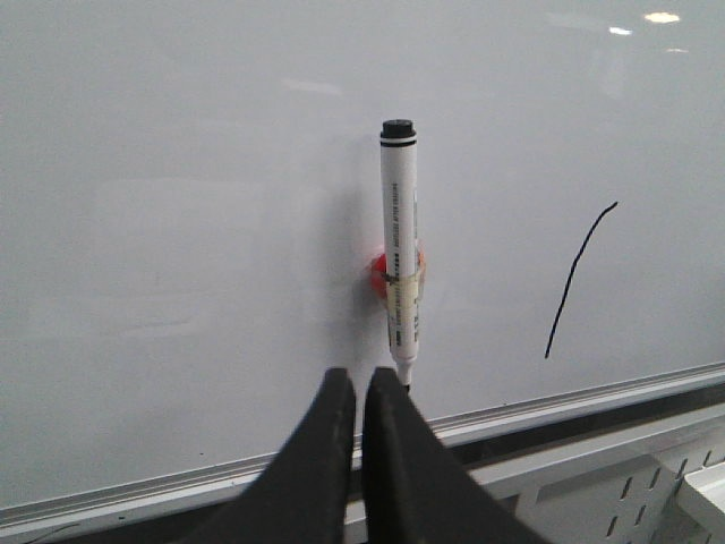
[request] Depth to the spot at <477, 164>, please. I need it in cm.
[reply] 28.3 cm
[request] Estimate, in the real 3D scene, the distance from the spot at <193, 279> to the spot at <546, 155>. I need it in cm.
[reply] 19.4 cm
[request] From the camera's point of view, which is nearer: the spot at <614, 506> or the spot at <546, 155>?
[reply] the spot at <546, 155>
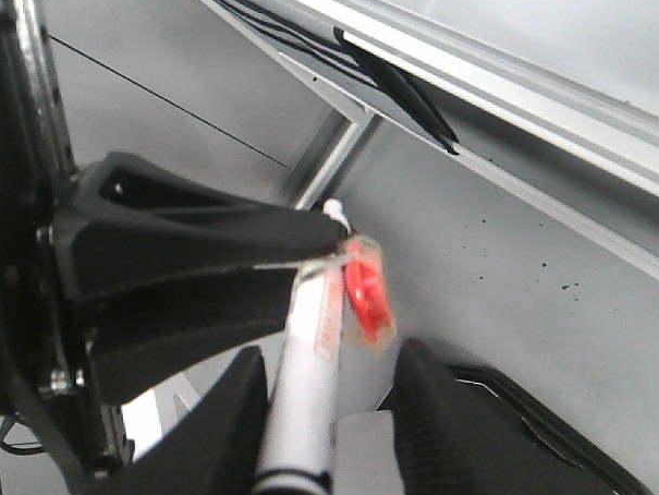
[request] Depth to the spot at <413, 265>, please. I need it in cm.
[reply] 115.3 cm
[request] Estimate, in the real 3D scene, the distance from the spot at <285, 218> to the spot at <448, 250>. I need it in cm.
[reply] 99.1 cm
[request] From the camera's point of view, which is nearer: the spot at <266, 246> or the spot at <436, 236>?
[reply] the spot at <266, 246>
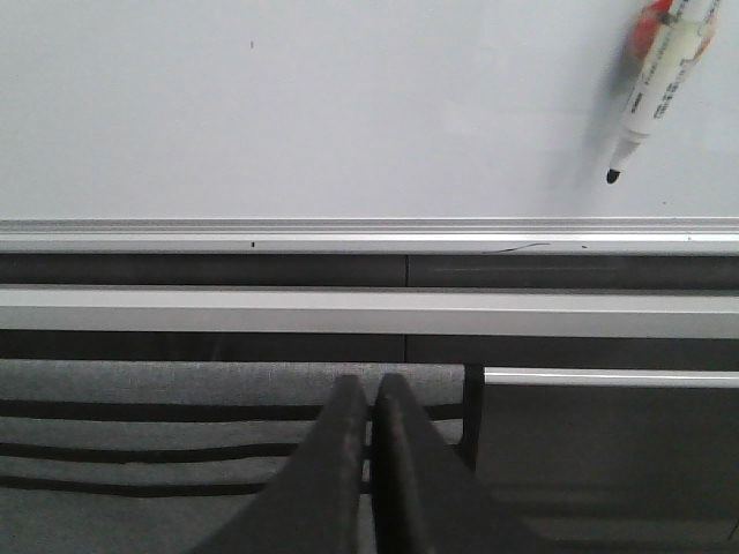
[request] Depth to the spot at <217, 510>, please. I need it in cm.
[reply] 42.8 cm
[request] Estimate, in the real 3D scene, the distance from the spot at <540, 287> to the spot at <65, 410>. I need it in cm.
[reply] 30.6 cm
[request] From the camera's point of view, which is nearer: the spot at <437, 151> or the spot at <69, 481>?
[reply] the spot at <437, 151>
